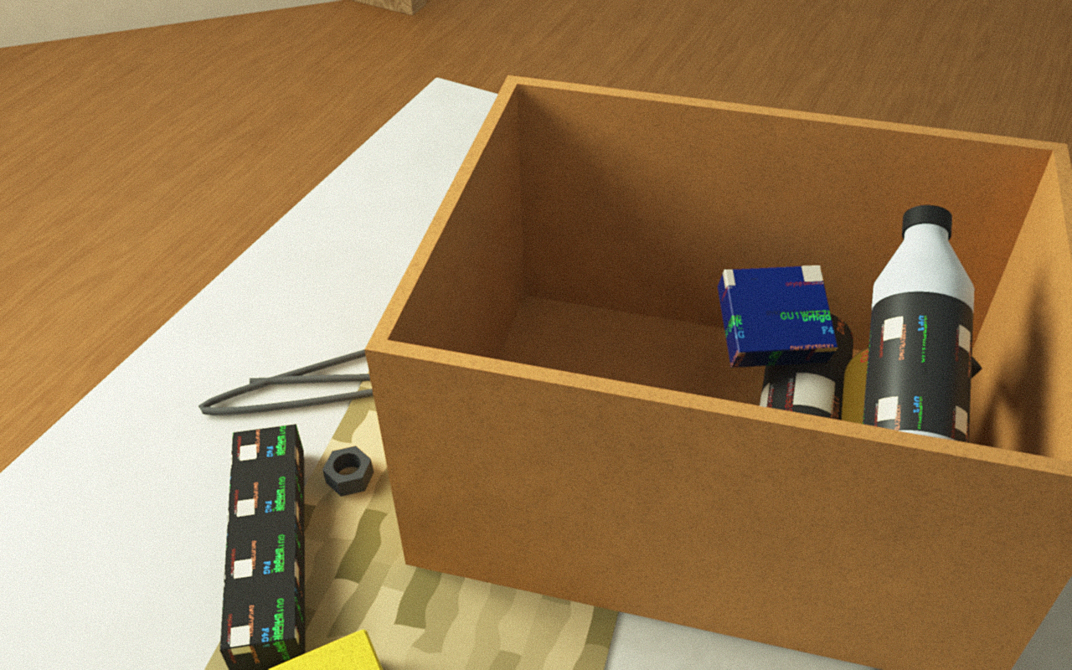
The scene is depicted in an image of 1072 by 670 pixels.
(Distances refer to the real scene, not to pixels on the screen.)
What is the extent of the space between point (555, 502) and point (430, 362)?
130mm

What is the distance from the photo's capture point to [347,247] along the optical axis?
990 mm

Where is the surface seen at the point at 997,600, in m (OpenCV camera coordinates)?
(0.266, 0.153, 0.593)

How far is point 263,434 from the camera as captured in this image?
2.552 feet

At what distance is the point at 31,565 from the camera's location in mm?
743

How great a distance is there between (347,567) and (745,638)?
0.281 meters

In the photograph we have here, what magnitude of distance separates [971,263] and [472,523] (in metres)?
0.428

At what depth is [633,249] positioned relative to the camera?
2.821ft

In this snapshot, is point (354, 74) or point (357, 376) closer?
point (357, 376)

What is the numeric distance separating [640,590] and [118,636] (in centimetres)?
35.6

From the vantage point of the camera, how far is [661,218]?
0.830 metres

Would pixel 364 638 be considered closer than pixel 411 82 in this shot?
Yes

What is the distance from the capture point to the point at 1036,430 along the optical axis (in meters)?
0.635

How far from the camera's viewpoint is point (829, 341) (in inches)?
29.62

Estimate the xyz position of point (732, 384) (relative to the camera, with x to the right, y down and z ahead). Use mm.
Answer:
(162, 41, 849)

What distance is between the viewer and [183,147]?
2490 mm

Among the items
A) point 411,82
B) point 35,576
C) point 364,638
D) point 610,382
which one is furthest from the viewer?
point 411,82
